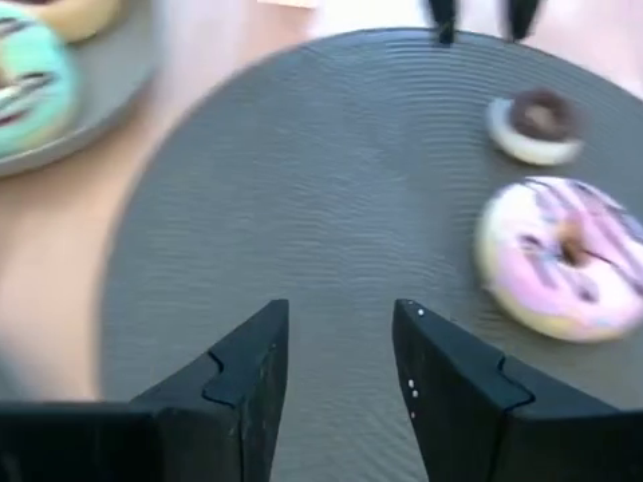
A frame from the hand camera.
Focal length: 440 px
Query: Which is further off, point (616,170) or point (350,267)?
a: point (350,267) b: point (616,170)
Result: b
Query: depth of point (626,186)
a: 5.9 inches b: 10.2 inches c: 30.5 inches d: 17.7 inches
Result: b
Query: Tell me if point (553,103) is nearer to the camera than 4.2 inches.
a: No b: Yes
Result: a
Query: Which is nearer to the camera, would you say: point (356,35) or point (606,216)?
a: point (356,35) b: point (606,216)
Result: b
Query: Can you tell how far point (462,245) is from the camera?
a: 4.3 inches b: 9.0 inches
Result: b
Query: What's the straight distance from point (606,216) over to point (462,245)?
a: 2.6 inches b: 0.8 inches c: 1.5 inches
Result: a
